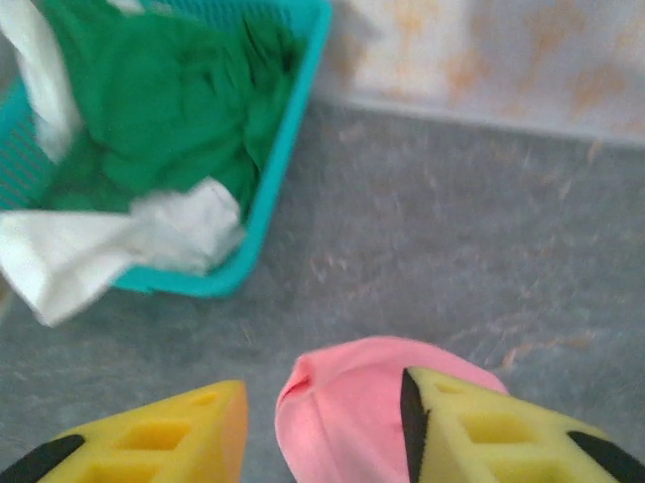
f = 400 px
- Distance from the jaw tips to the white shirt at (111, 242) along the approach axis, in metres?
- 0.176 metres
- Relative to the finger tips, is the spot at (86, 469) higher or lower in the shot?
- Lower
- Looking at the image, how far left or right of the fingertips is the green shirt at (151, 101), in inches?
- 6.8 inches to the left
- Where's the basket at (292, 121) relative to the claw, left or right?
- Left
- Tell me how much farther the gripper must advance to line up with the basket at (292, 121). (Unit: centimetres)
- 27.0 centimetres
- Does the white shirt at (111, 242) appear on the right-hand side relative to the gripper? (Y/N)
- N
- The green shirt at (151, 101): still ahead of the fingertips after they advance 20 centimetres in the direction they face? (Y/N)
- Y
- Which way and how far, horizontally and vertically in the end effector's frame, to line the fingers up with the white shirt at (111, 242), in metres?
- 0.147 metres to the left / 0.047 metres down
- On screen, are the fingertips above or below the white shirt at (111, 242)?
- Below
